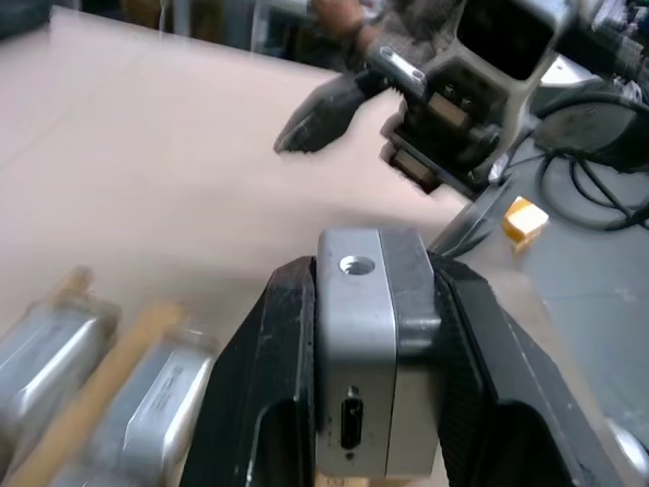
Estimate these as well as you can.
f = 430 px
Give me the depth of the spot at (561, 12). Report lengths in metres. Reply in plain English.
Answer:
The depth of the spot at (561, 12) is 0.156 m.
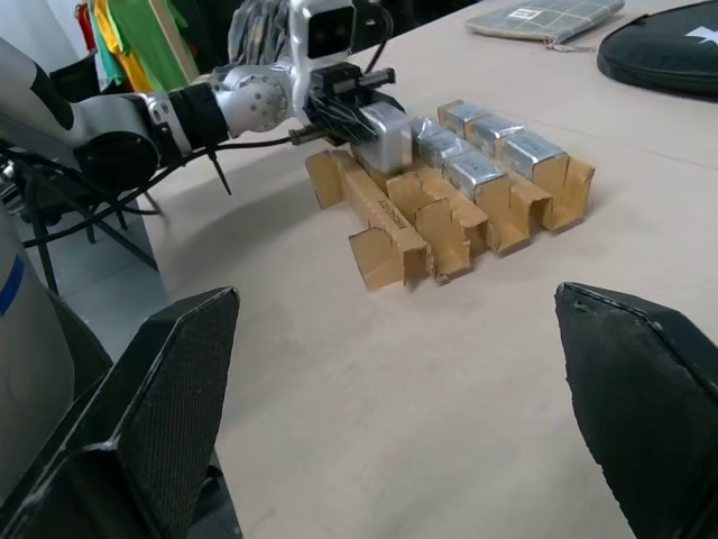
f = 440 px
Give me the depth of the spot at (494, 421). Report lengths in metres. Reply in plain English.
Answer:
The depth of the spot at (494, 421) is 0.213 m.
